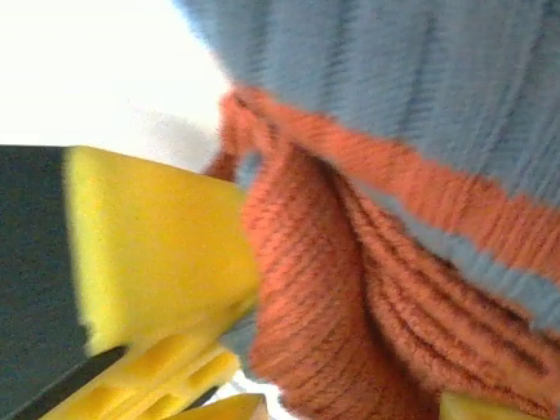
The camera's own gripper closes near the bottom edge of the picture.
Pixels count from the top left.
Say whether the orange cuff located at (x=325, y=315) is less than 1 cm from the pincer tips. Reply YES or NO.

NO

